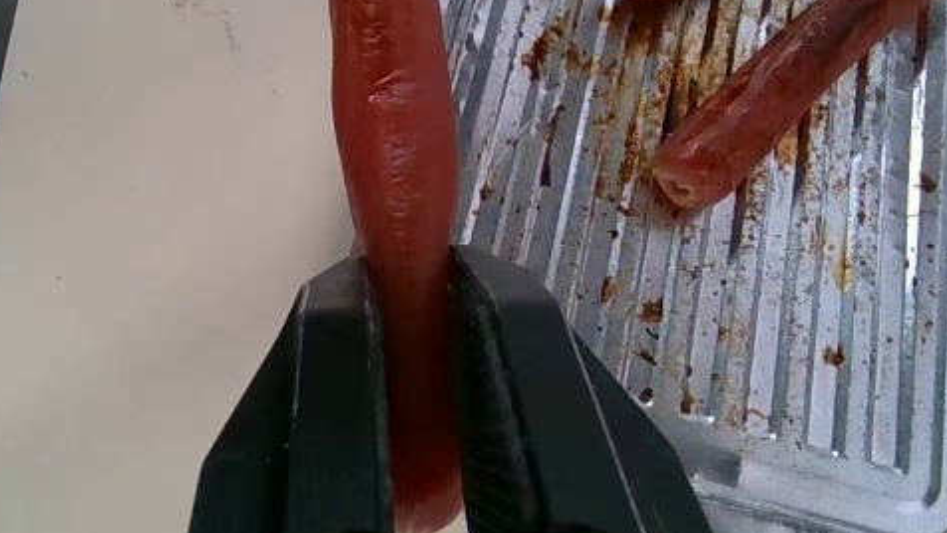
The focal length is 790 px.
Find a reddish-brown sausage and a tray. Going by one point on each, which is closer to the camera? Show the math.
Reddish-brown sausage: pixel (390, 78), depth ≈ 9.3 cm
Tray: pixel (810, 331), depth ≈ 17.0 cm
Comparison: 9.3 < 17.0
Closer: reddish-brown sausage
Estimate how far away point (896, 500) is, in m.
0.16
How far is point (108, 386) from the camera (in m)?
0.16
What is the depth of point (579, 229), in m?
0.17
